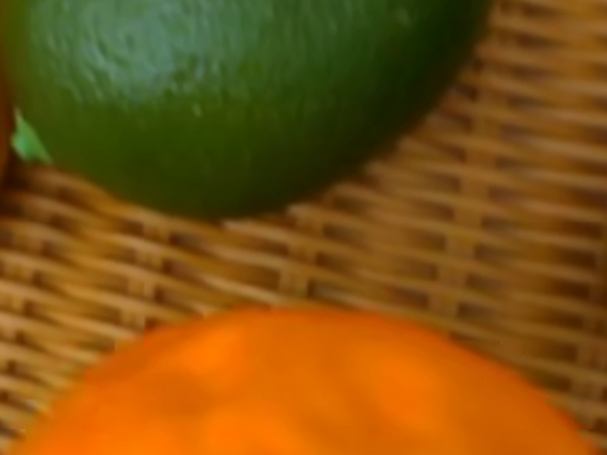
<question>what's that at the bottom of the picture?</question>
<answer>it's a rounded, bright orange thing that looks like a fruit, cut off by the bottom edge.</answer>
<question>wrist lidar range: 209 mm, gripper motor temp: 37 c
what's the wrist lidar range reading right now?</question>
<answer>the wrist lidar range is reading 209 mm.</answer>
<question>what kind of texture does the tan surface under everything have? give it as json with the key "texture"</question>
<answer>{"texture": "woven"}</answer>
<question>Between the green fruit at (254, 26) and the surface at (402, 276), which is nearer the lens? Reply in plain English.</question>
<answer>From the camera's viewpoint, the closer of the surface at (402, 276) and the green fruit at (254, 26) is the green fruit at (254, 26).</answer>
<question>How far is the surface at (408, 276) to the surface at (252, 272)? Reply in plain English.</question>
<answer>Between the surface at (408, 276) and the surface at (252, 272), the distance is 29 mm.</answer>
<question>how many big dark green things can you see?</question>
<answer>just one</answer>
